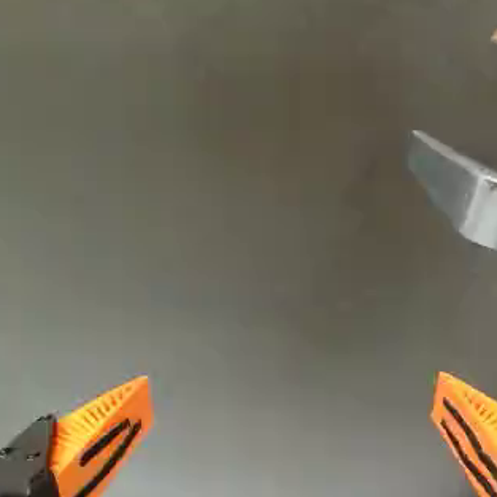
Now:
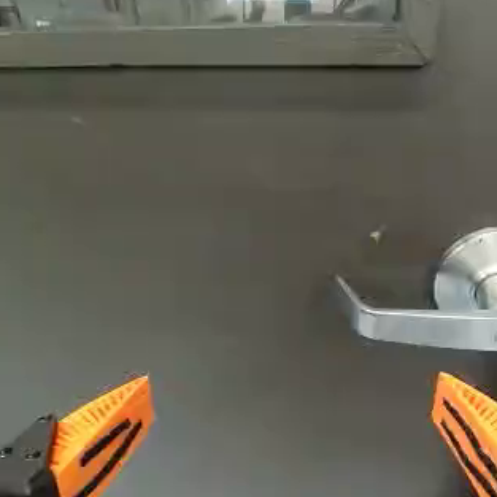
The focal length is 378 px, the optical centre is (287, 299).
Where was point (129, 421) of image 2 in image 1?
on the gripper
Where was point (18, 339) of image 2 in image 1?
out of view
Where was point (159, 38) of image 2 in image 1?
out of view
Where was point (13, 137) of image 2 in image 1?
out of view
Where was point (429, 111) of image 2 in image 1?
out of view
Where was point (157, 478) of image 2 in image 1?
hidden
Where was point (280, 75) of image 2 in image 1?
out of view
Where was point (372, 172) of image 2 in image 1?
out of view
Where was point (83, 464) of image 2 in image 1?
on the gripper
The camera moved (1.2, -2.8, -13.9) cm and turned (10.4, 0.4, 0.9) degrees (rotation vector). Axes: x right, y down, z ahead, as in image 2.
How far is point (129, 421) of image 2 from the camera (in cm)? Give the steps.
Match in image 1: it moves with the camera, so can't triangulate
Depth ≈ 16.6 cm
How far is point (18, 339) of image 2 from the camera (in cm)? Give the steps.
Match in image 1: out of view, so can't triangulate
Depth ≈ 40.7 cm
